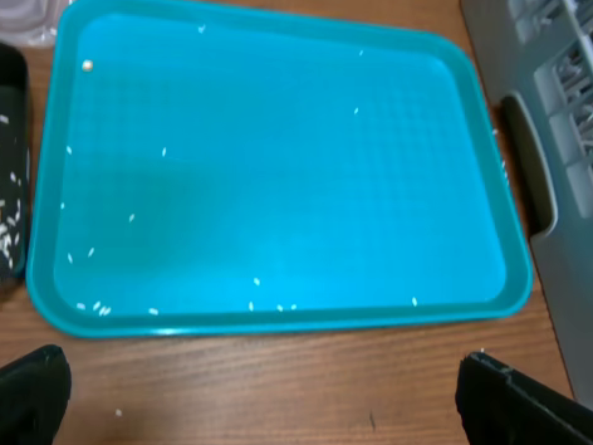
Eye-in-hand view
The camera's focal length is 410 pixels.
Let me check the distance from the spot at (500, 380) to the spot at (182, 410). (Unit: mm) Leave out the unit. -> 242
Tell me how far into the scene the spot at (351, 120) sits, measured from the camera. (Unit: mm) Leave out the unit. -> 396
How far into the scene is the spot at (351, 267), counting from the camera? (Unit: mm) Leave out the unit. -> 343
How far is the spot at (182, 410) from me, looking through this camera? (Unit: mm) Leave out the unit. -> 271
